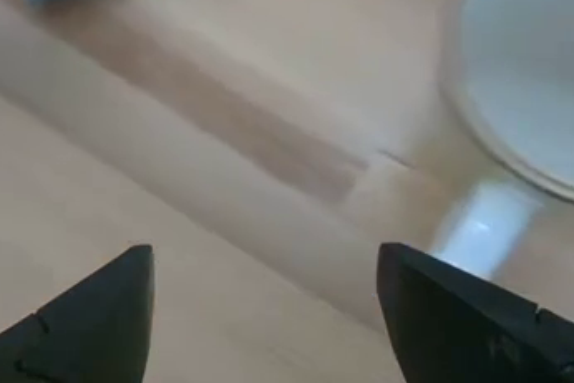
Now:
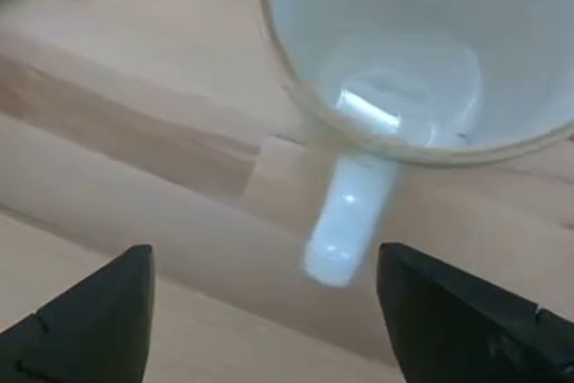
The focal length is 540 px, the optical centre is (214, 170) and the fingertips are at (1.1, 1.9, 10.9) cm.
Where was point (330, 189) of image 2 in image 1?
[456, 213]
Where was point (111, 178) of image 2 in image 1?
[220, 162]
